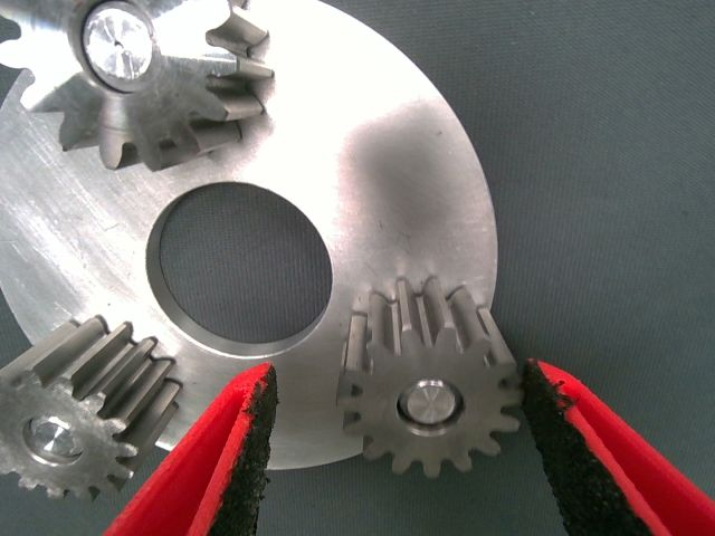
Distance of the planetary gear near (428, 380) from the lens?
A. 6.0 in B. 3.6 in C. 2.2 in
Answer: B.
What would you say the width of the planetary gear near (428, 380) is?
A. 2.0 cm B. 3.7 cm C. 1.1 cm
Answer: B.
